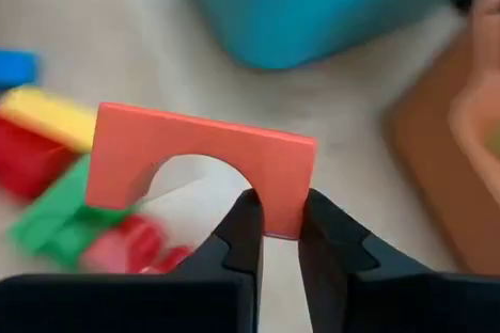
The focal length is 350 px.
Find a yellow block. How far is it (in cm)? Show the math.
Pixel: (42, 112)
Edge pixels: (41, 134), (56, 96)
Apparent span = sqrt((56 - 41)^2 + (134 - 96)^2) = 41 px
True span: about 2.7 cm
Depth = focal length * true span / apparent span = 350 * 2.7 / 41 = 23.0 cm
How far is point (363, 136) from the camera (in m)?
0.275
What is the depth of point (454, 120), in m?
0.192
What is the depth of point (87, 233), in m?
0.189
